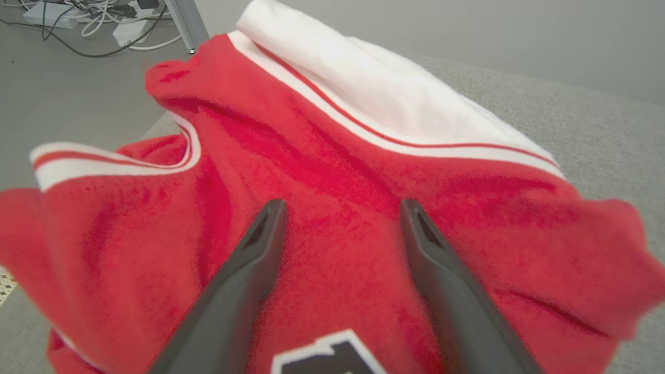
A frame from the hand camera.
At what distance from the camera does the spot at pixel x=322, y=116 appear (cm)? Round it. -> Depth: 12 centimetres.
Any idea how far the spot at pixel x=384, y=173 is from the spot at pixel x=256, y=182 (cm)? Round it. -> Best guess: 5 centimetres.
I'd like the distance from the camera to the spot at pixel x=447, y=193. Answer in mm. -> Somewhere near 106 millimetres.
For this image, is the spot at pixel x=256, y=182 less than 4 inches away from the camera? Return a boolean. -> False
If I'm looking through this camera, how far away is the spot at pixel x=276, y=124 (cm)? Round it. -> It's roughly 12 centimetres from the lens.
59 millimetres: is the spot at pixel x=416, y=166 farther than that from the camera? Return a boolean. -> True
